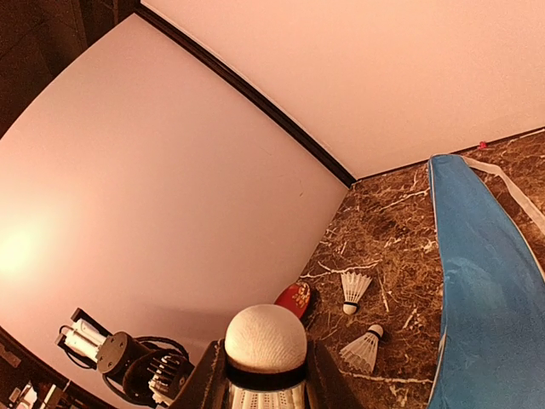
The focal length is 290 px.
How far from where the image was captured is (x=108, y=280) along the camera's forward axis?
2.160 feet

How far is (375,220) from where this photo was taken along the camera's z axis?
26.79 inches

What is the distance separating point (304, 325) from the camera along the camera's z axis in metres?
0.635

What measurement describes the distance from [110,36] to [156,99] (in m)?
0.290

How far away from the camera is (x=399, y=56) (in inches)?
19.59

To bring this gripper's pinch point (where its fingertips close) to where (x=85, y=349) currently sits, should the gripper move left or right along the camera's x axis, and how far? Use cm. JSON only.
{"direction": "left", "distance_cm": 30.2}

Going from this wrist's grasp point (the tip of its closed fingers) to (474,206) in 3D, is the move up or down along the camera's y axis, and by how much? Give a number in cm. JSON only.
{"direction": "up", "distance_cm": 4.9}

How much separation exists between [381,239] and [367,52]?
411mm

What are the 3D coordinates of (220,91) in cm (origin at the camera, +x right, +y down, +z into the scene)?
(-13.6, -34.9, 84.7)

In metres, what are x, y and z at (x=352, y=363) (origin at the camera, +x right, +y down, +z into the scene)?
(0.146, 0.264, 0.424)

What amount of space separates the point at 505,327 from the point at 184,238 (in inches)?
28.07

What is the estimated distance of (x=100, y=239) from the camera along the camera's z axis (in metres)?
0.665

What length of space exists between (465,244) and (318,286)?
403mm

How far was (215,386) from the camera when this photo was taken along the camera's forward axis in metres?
0.071

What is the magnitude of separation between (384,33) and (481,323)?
0.526 metres

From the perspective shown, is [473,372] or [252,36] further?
[252,36]

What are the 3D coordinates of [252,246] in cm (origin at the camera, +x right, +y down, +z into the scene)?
(-3.4, 11.7, 82.0)

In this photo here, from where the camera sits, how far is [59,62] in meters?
1.987

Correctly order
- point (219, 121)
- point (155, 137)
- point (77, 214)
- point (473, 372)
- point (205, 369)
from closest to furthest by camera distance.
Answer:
point (205, 369) < point (473, 372) < point (77, 214) < point (155, 137) < point (219, 121)

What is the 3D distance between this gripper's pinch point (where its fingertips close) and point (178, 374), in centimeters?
14.7

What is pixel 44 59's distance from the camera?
1.890m

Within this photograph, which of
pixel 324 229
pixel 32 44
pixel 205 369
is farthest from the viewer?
pixel 32 44

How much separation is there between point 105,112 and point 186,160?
0.277 metres

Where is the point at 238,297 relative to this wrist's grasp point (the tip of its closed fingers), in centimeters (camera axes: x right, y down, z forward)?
(-7.4, 20.4, 68.6)

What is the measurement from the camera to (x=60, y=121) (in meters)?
0.651

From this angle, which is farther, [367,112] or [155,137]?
[155,137]

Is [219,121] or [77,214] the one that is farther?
[219,121]
